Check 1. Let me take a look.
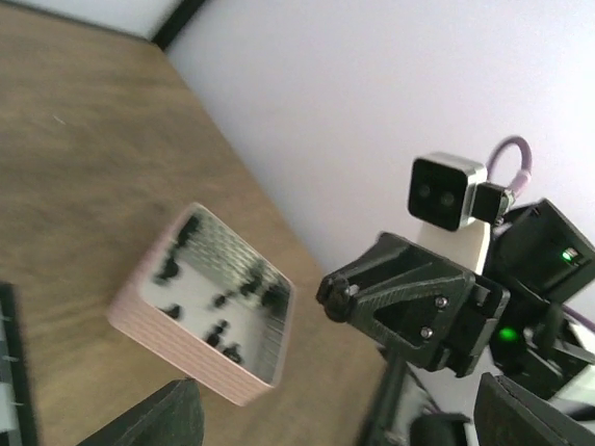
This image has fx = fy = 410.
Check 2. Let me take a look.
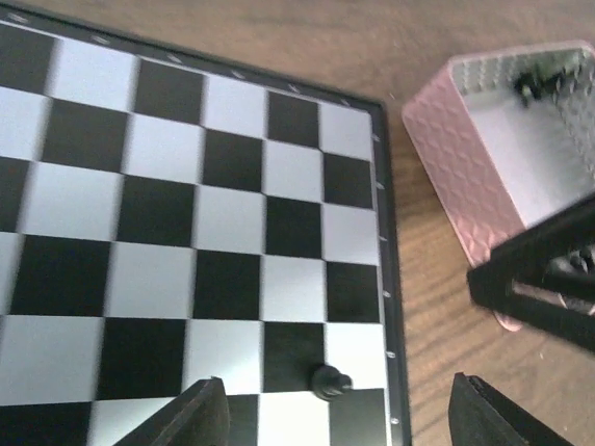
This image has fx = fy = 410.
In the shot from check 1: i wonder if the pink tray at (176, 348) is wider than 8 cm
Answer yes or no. Yes
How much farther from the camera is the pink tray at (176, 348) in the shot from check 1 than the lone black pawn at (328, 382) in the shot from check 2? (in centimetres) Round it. 20 cm
